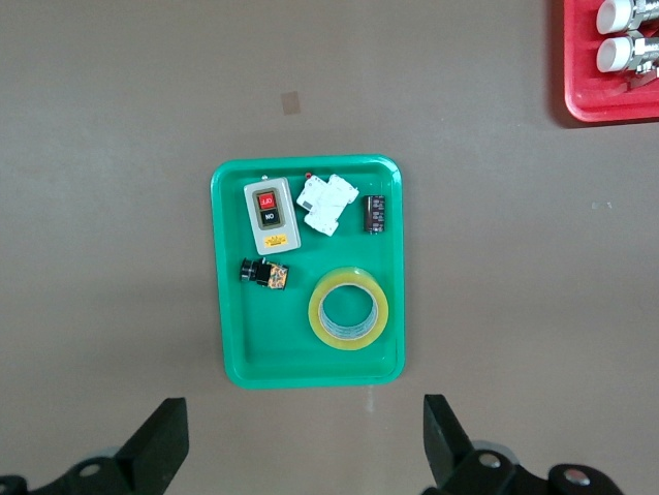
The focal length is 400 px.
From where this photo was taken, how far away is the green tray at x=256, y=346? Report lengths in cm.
61.1 centimetres
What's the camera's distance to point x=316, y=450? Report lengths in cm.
63.1 centimetres
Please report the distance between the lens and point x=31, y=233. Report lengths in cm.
59.3 centimetres
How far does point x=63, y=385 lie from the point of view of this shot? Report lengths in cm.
62.1 centimetres
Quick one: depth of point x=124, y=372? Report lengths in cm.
61.8 centimetres
